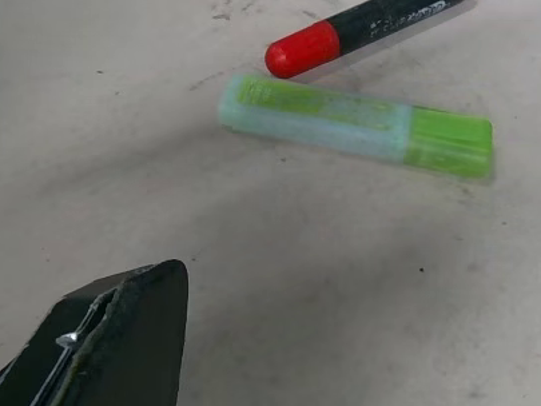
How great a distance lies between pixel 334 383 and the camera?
0.158m

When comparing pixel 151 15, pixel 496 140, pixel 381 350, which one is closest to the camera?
pixel 381 350

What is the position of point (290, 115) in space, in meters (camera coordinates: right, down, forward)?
(0.008, -0.036, 0.216)

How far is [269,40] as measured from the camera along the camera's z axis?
245 millimetres

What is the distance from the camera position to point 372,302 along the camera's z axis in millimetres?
173

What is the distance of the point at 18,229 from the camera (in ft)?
0.624

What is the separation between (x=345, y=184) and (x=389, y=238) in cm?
2.7

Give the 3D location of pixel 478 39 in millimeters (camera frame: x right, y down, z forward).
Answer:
(99, -78, 245)

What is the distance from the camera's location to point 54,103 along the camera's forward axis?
0.225 metres

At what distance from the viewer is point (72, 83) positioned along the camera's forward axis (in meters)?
0.232

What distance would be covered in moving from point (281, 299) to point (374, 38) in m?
0.135

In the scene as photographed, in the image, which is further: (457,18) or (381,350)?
(457,18)

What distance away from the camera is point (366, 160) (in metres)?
0.205

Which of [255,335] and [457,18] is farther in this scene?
[457,18]

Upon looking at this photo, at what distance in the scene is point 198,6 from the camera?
0.260 meters

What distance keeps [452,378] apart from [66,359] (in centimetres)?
12.9

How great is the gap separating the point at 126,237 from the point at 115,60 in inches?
3.63

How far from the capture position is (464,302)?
0.563ft

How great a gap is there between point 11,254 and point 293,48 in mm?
135

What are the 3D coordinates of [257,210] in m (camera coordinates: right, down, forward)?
(-0.005, 0.003, 0.194)

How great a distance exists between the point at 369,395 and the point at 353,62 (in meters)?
0.145

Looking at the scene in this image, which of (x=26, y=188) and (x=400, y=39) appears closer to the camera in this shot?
(x=26, y=188)

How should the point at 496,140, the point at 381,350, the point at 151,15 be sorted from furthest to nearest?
1. the point at 151,15
2. the point at 496,140
3. the point at 381,350
